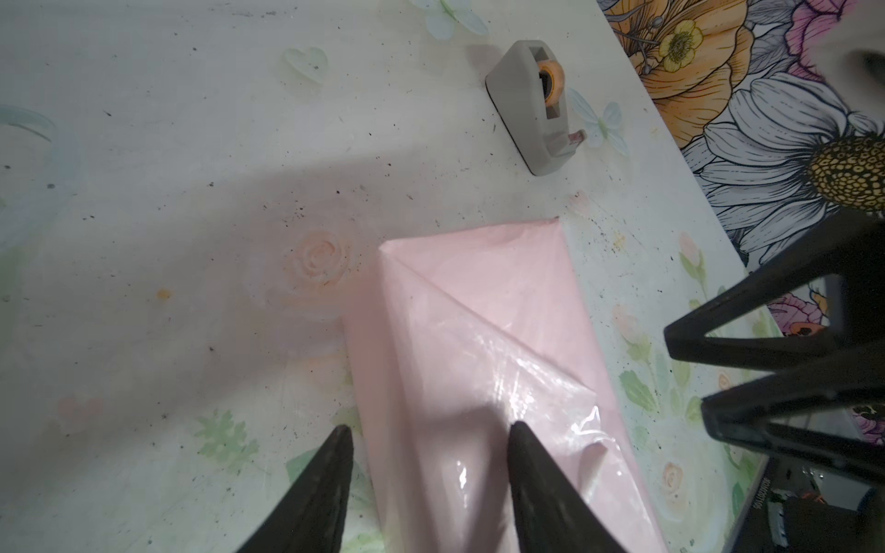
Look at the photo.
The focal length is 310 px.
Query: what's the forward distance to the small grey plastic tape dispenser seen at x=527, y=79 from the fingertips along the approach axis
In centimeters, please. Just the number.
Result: 28.3
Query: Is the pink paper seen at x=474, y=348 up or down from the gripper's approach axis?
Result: up
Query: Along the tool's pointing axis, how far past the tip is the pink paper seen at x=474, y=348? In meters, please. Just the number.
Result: 0.016
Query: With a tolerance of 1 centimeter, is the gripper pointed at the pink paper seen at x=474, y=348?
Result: No
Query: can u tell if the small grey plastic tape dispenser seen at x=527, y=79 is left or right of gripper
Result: right
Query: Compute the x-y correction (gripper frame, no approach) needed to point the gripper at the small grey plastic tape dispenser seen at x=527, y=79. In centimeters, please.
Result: right: 9.7; up: 10.4
